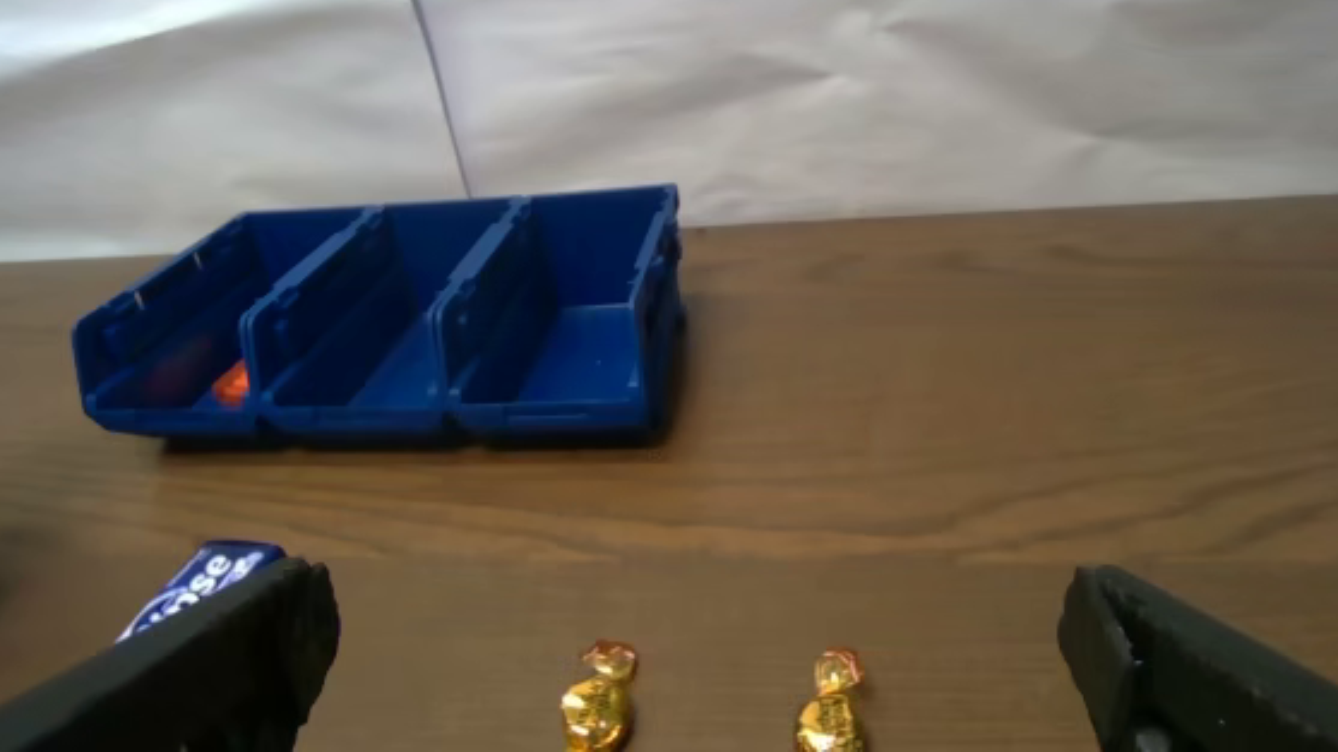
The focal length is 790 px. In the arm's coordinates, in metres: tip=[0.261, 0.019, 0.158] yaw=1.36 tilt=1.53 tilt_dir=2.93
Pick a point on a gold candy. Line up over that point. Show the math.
Gold candy: at (596, 702)
Where the gripper would land: below the picture
Error right in the picture ≈ -0.056 m
Error up in the picture ≈ 0.090 m
Picture right, in the arm's axes = (cos(yaw), sin(yaw)) = (cos(1.36), sin(1.36)) = (0.209, 0.978)
Picture up, in the arm's axes = (-sin(yaw), cos(yaw)) = (-0.978, 0.209)
Move = error right × picture right + error up × picture up = -0.056 × (0.209, 0.978) + 0.090 × (-0.978, 0.209) = (-0.100, -0.036) m
Goal = tip + move = (0.261, 0.019) + (-0.100, -0.036) = (0.161, -0.017) m
Length of the move = √((-0.100)² + (-0.036)²) = 0.106 m
Lined up to begin with (within 0.02 m)? 0.106 ≥ 0.02, so no
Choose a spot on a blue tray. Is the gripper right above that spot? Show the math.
Blue tray: at (479, 315)
Where the gripper would land: below the picture
Error right in the picture ≈ -0.134 m
Error up in the picture ≈ 0.277 m
Picture right, in the arm's axes = (cos(yaw), sin(yaw)) = (cos(1.36), sin(1.36)) = (0.209, 0.978)
Picture up, in the arm's axes = (-sin(yaw), cos(yaw)) = (-0.978, 0.209)
Move = error right × picture right + error up × picture up = -0.134 × (0.209, 0.978) + 0.277 × (-0.978, 0.209) = (-0.299, -0.073) m
Goal = tip + move = (0.261, 0.019) + (-0.299, -0.073) = (-0.038, -0.054) m
Length of the move = √((-0.299)² + (-0.073)²) = 0.308 m
Lined up (within 0.02 m)? 0.308 ≥ 0.02, so no
